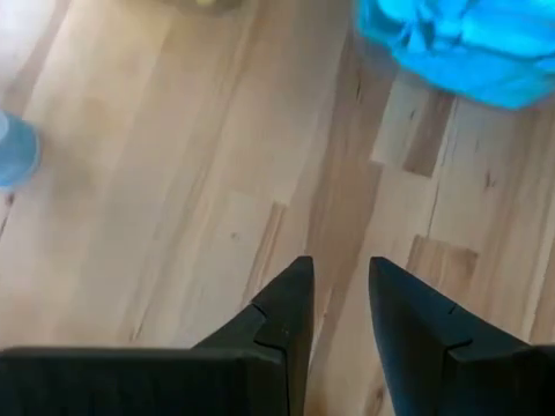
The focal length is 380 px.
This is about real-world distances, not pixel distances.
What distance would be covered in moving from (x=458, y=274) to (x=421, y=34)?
0.491 feet

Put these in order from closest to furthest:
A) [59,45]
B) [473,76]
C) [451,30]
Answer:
[451,30]
[473,76]
[59,45]

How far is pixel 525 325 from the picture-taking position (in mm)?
224

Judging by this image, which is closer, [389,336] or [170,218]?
[389,336]

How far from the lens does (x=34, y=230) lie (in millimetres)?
292

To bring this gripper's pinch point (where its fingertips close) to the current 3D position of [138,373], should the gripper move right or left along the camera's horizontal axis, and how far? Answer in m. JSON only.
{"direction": "left", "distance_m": 0.033}

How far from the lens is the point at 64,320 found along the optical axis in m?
0.278

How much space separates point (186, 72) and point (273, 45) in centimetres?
6.8

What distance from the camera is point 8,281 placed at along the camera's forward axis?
0.290 meters

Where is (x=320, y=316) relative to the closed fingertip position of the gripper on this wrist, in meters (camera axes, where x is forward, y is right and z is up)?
(0.140, 0.009, -0.052)

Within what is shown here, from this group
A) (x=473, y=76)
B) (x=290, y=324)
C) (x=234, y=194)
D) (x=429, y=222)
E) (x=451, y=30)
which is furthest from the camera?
(x=234, y=194)

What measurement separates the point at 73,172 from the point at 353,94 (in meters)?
0.215

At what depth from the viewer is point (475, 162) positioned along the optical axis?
0.244 metres

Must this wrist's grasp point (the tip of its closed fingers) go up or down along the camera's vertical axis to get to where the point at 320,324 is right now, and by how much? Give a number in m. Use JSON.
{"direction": "down", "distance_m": 0.057}

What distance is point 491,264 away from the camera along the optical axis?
0.764 ft

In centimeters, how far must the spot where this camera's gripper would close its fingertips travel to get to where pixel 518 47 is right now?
15.8

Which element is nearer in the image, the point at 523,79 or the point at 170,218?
the point at 523,79

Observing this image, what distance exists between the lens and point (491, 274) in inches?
9.13

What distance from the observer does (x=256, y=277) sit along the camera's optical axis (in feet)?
0.848

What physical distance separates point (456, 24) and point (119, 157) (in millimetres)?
239

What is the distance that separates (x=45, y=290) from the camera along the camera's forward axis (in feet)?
0.931

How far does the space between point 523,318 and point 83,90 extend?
35.4 centimetres

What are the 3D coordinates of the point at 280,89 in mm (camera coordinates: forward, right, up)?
(274, 3, 86)

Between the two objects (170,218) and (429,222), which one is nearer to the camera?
(429,222)

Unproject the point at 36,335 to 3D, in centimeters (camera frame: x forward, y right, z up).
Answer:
(28.0, -17.1, -9.1)

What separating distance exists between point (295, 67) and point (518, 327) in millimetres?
234

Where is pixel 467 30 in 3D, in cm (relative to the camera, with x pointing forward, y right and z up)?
(18.1, 9.6, 9.0)
